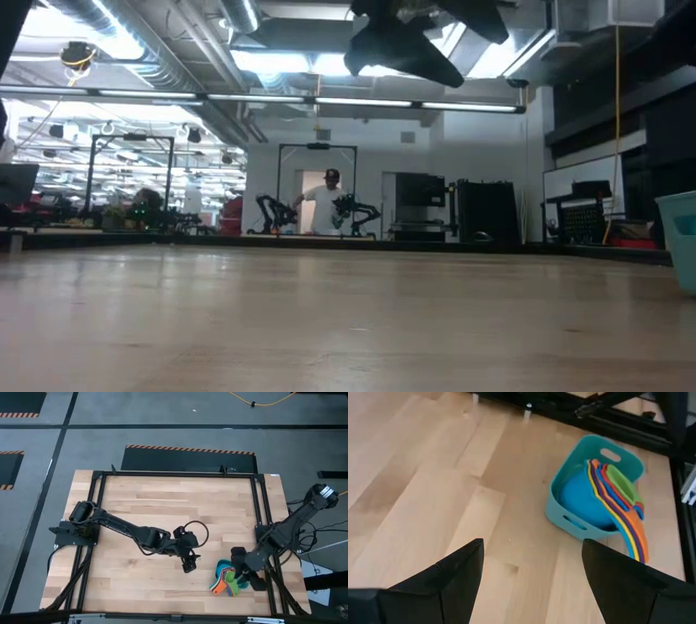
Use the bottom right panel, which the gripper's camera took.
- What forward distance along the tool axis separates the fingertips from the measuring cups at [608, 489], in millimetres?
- approx. 153 mm
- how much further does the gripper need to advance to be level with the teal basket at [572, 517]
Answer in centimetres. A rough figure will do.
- approx. 15 cm
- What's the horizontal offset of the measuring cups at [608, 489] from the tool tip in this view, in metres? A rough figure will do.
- 0.11 m to the right
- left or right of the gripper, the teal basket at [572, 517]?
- right
